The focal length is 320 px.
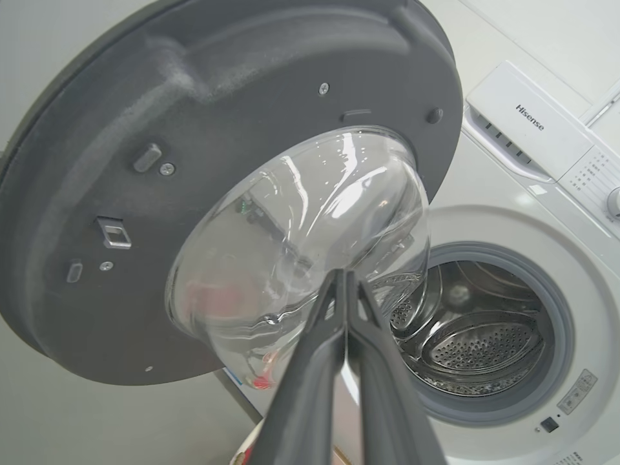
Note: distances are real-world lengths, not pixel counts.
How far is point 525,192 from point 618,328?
259 millimetres

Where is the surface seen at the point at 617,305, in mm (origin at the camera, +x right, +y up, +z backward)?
(481, -114, -422)

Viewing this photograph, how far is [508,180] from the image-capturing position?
0.482 m

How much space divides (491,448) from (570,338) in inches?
9.17

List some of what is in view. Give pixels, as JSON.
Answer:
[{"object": "glass bowl", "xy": [299, 232]}]

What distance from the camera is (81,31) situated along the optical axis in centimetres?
60.2

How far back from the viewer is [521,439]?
467 mm

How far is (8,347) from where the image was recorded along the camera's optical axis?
19.10 inches

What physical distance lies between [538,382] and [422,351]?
7.88 inches

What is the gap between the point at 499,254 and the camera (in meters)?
0.488

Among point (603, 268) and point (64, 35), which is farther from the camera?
point (64, 35)

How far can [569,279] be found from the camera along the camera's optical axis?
0.451m

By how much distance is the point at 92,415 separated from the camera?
0.499 metres

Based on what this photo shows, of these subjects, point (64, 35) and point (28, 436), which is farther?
point (64, 35)

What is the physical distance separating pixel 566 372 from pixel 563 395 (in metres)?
0.039

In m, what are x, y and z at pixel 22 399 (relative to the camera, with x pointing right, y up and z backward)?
(-0.393, -0.228, -0.451)

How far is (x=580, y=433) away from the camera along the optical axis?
42.7cm
